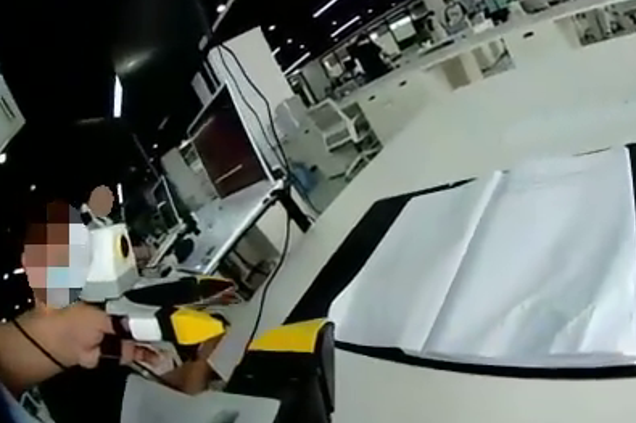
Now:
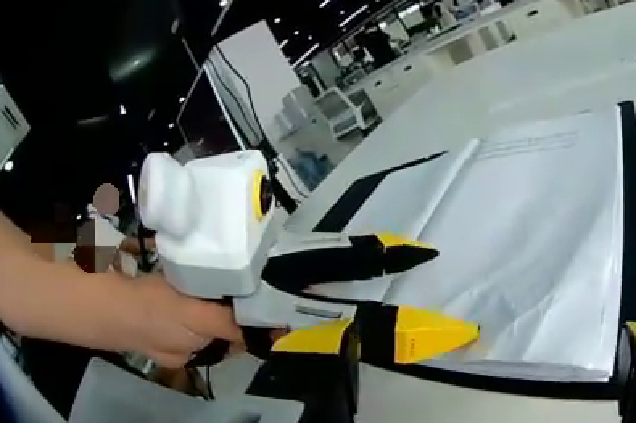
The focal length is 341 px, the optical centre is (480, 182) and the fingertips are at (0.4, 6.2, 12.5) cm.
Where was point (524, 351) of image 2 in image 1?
[579, 345]
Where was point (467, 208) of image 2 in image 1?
[505, 235]
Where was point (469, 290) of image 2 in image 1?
[521, 302]
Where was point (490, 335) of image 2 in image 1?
[548, 335]
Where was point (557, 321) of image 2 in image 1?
[600, 323]
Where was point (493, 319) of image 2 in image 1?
[547, 323]
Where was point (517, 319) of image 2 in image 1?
[569, 322]
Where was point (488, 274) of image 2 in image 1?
[536, 289]
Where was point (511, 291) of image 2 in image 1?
[559, 302]
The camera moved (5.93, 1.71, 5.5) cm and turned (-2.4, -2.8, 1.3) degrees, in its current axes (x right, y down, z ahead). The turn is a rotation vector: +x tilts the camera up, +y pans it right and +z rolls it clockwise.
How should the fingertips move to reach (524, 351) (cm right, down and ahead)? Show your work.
Same point in image 1: (579, 345)
Lens distortion: too large to triangulate
Depth by eye ≈ 15.9 cm
Right of the camera ≈ 2.2 cm
Down from the camera ≈ 8.7 cm
From the fingertips = (right, down, depth) − fingertips = (2.2, 8.7, 15.9) − (0.4, 6.2, 12.5) = (1.8, 2.5, 3.4) cm
Between the fingers? no
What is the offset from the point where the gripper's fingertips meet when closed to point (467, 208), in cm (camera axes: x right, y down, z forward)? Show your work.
Same point in image 1: (505, 235)
Lens distortion: small
With the camera's turn undone = (505, 235) rotated by (2.4, 2.8, -1.3) degrees = (523, 220)
Shift in x = 523 − 467 = 56 px
Pixels from centre = 523 − 480 = 43 px
Depth = (focal length × move right − pixels from centre × move ahead) ÷ shift = (341 × 5.93 − 43 × 5.5) ÷ 56 = (2022.13 − 236.5) ÷ 56 = 1785.63 ÷ 56 = 31.9 cm
Right of the camera = (x − centre x) × depth ÷ focal length = (467 − 480) × 31.9 ÷ 341 = -1.2 cm
Down from the camera = (y − centre y) × depth ÷ focal length = (208 − 182) × 31.9 ÷ 341 = 2.4 cm
From the fingertips = (right, down, depth) − fingertips = (-1.2, 2.4, 31.9) − (0.4, 6.2, 12.5) = (-1.6, -3.8, 19.4) cm
Between the fingers? no
